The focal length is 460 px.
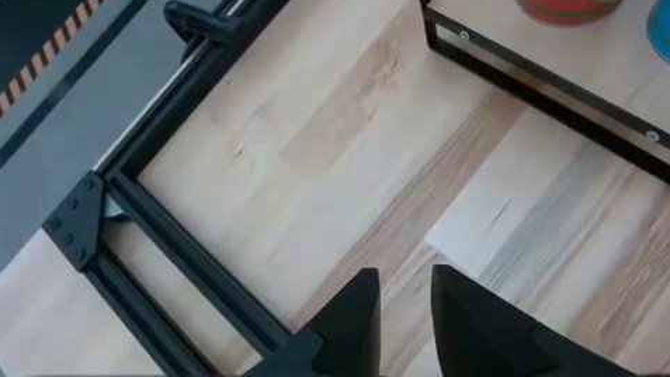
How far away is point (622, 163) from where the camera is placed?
27.8 cm

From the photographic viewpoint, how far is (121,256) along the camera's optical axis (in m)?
0.369

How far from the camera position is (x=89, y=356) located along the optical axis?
0.348 metres

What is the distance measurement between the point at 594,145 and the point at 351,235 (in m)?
0.171

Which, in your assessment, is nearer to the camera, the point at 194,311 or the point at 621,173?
the point at 621,173

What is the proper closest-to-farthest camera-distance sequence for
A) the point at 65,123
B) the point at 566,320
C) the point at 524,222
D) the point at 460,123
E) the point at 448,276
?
the point at 448,276, the point at 566,320, the point at 524,222, the point at 460,123, the point at 65,123

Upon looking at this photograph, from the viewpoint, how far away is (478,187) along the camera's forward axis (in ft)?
0.990

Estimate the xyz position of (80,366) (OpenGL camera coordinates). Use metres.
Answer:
(-0.192, -0.135, -0.348)

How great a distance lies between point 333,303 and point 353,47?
315mm

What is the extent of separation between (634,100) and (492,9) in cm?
10.3

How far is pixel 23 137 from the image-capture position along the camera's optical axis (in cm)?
167.7

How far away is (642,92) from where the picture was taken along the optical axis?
246 millimetres

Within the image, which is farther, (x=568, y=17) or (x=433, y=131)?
(x=433, y=131)

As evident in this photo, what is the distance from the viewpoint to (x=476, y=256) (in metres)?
0.288

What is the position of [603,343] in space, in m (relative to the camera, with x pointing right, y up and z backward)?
(0.155, -0.090, -0.250)

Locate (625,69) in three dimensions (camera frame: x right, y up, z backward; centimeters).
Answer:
(16.7, 6.8, -25.2)

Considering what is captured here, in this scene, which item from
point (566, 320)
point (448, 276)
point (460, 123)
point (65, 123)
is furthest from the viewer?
point (65, 123)

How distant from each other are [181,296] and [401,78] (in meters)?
0.231

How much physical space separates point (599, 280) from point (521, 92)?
0.132 m

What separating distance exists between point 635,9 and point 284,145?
9.76 inches

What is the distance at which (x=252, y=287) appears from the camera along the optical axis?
1.071ft

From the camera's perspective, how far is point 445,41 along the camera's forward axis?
0.325 meters

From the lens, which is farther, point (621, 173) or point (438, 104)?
point (438, 104)
